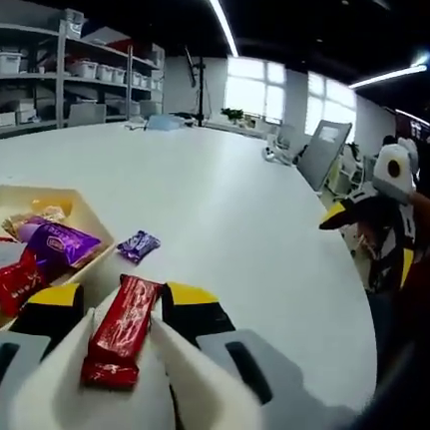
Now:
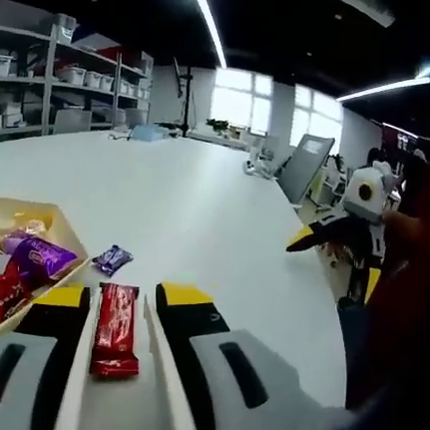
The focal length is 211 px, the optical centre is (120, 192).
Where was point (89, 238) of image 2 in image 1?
[112, 223]
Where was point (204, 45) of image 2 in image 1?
[214, 35]
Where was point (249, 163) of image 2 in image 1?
[269, 149]
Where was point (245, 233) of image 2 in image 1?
[272, 218]
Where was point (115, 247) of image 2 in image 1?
[141, 233]
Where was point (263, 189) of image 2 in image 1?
[284, 175]
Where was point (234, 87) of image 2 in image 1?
[247, 76]
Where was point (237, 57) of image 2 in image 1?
[249, 46]
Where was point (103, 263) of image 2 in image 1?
[129, 250]
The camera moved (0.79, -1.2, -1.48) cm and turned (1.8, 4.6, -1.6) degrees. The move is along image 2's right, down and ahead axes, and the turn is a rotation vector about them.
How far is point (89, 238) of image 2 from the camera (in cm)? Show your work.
Match in image 1: (112, 223)
Lens distortion: small
Without the rotation = (112, 223) rotated by (-1.8, -4.6, 1.6) degrees = (94, 230)
Disparity in y = 230 - 238 = -8 px, too small to triangulate
Depth by eye: about 25.5 cm
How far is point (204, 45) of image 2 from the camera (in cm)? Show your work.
Match in image 1: (214, 35)
Lens distortion: too large to triangulate
Depth by eye: about 358.0 cm
